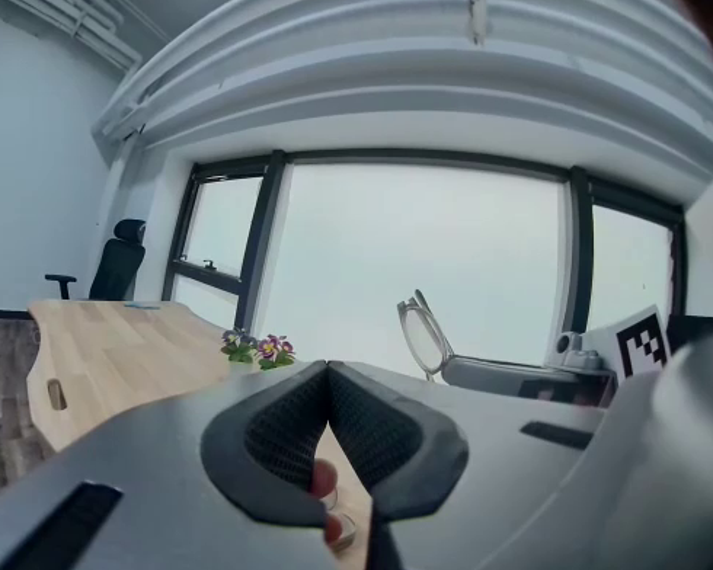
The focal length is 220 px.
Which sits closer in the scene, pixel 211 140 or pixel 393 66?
pixel 393 66

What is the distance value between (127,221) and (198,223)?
1.839ft

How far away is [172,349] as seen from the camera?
21.82 inches

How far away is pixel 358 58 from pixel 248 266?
1.211 metres

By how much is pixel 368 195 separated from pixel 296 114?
564mm

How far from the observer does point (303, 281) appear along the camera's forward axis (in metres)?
1.197

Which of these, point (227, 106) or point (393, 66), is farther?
point (227, 106)

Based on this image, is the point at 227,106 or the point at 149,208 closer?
the point at 227,106

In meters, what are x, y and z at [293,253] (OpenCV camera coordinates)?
(-0.363, -0.178, 1.217)

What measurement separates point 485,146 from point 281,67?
41.54 inches

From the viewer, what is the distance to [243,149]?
114.4 cm

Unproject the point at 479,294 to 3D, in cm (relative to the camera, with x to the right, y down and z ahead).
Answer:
(57.0, 5.2, 98.5)

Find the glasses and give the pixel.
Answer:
(424,333)

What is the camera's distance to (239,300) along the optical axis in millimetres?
1167

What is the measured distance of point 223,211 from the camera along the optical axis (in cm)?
134.4

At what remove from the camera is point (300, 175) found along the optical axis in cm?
121.8

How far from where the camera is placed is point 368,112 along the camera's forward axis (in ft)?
2.498

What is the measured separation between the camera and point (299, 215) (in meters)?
1.213
